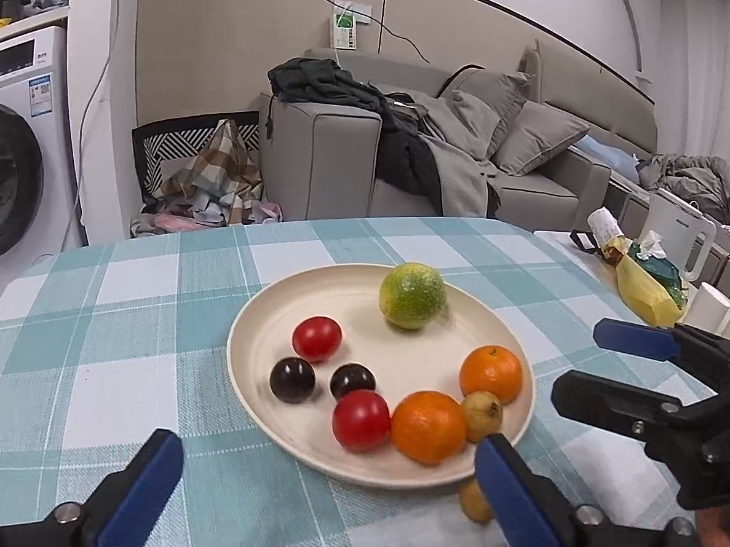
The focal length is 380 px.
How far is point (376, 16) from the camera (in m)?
1.17
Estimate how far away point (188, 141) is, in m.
1.26
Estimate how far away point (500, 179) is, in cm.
112.8
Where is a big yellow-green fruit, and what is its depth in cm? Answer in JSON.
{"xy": [412, 293], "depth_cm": 25.1}
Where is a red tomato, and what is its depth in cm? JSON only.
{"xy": [361, 418], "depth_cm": 17.9}
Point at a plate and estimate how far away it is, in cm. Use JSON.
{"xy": [408, 362], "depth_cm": 25.2}
